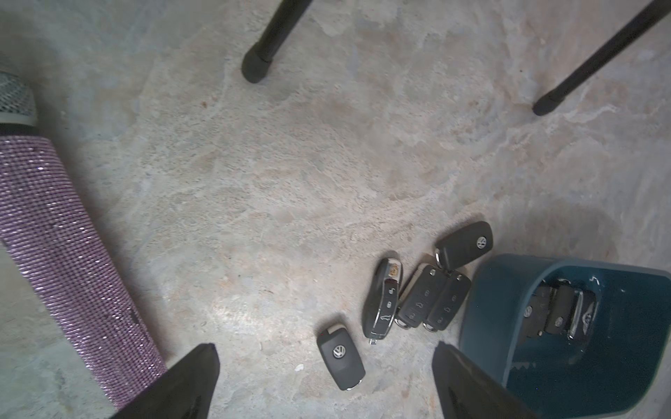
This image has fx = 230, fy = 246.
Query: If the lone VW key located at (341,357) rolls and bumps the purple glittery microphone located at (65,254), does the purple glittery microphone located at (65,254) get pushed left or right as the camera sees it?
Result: Left
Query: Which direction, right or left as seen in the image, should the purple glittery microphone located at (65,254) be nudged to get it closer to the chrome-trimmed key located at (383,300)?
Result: Right
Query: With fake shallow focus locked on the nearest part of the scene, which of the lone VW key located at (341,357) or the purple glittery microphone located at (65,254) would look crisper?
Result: The purple glittery microphone
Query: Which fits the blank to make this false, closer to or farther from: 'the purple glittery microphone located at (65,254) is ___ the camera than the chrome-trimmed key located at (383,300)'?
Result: Farther from
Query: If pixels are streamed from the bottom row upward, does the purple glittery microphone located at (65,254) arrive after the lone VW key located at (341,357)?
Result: Yes
